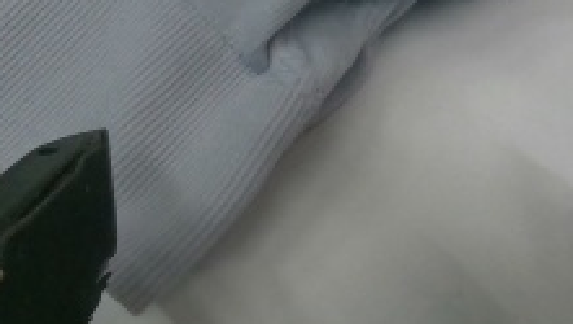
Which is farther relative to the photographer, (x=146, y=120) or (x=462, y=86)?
(x=462, y=86)

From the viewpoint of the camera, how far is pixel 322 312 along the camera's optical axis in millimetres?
121

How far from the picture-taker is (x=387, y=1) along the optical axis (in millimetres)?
153

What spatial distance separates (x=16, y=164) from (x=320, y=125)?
0.273ft

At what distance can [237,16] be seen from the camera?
0.134 meters

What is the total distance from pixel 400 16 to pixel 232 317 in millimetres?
93

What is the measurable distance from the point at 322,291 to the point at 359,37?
0.066 meters

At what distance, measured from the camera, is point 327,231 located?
0.131m

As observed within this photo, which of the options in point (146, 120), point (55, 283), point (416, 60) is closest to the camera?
point (55, 283)

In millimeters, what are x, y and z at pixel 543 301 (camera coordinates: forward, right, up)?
(120, 54, -29)

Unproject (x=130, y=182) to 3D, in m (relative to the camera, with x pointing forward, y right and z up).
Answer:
(0.107, -0.029, -0.004)

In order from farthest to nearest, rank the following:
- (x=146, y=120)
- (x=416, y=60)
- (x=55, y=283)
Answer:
1. (x=416, y=60)
2. (x=146, y=120)
3. (x=55, y=283)

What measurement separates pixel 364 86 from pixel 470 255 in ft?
0.175

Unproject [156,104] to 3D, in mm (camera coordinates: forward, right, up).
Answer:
(113, -26, 12)

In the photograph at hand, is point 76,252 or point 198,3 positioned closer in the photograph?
point 76,252

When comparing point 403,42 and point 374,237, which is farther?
point 403,42

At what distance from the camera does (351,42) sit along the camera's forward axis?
0.477 feet

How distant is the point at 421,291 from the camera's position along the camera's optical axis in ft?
0.403

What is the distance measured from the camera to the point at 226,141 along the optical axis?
0.111 m

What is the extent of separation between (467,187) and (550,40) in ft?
0.189

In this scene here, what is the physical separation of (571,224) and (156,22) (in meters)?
0.107

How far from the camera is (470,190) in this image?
13.5 cm

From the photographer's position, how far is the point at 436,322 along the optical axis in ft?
0.391
